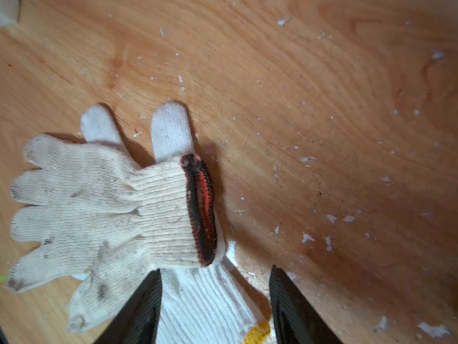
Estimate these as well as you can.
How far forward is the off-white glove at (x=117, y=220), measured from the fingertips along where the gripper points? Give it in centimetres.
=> 5.5
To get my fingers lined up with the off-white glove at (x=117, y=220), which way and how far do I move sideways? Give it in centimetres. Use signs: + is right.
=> -7.4
